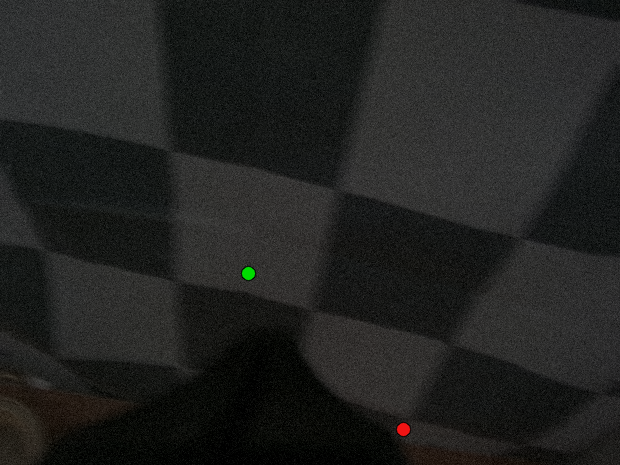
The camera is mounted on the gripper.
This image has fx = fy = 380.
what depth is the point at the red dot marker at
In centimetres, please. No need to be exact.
From the look of it, the point at the red dot marker is 53 cm from the camera.
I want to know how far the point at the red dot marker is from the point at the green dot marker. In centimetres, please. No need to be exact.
The point at the green dot marker lies at a distance from the point at the red dot marker of about 33 cm.
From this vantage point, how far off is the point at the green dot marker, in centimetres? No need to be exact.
The image puts the point at the green dot marker at a depth of 39 cm.
